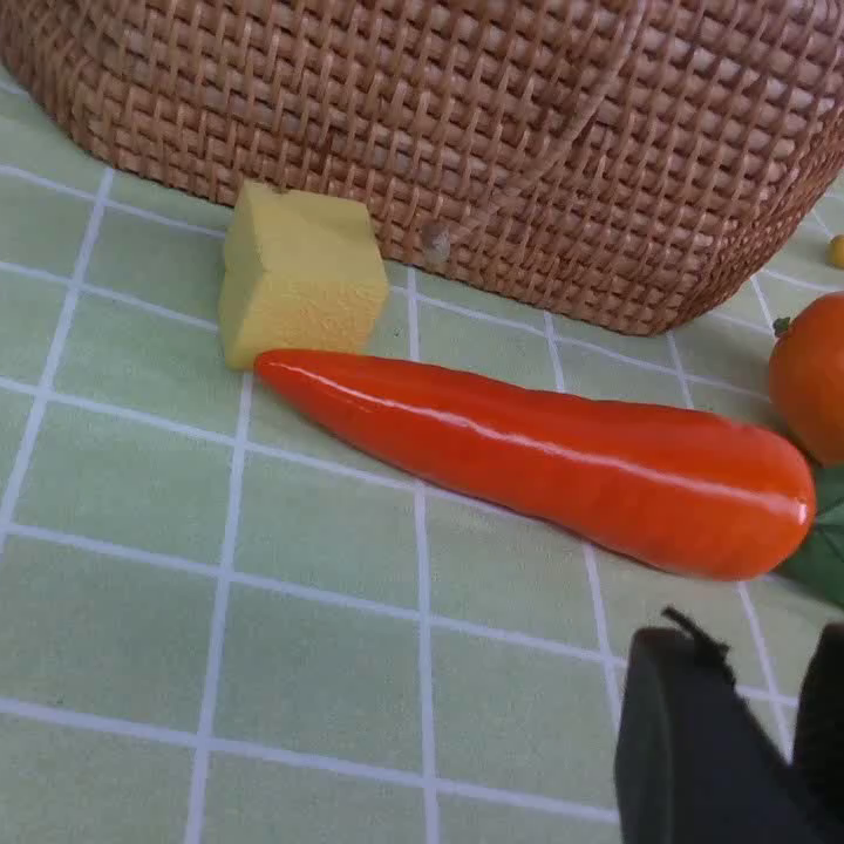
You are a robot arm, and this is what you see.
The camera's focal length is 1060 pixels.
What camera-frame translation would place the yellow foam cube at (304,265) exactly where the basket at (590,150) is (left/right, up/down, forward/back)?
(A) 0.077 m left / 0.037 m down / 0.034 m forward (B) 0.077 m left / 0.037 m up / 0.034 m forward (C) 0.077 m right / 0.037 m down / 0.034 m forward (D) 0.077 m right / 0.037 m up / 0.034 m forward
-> D
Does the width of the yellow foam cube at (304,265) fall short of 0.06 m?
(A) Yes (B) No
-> A
